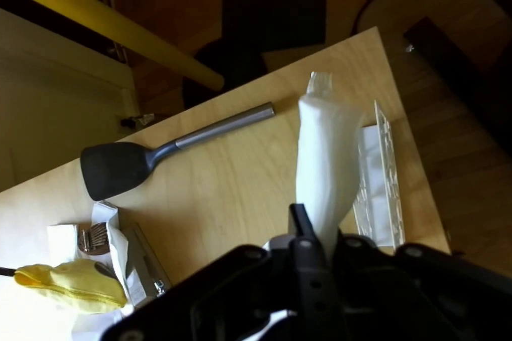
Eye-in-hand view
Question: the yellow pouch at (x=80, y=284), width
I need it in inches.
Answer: 3.1 in

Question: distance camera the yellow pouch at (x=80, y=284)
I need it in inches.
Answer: 23.7 in

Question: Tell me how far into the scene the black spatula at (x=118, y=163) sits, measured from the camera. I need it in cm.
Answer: 59.7 cm

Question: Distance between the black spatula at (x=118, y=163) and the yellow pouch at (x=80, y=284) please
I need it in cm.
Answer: 20.7 cm

